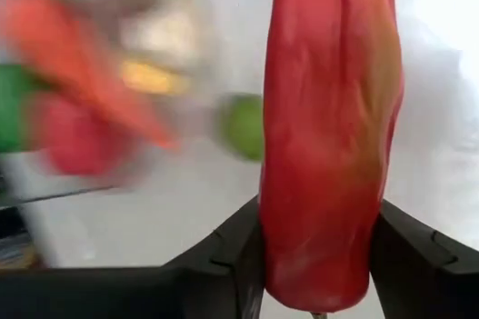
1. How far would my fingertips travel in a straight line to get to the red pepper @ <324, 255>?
1.1in
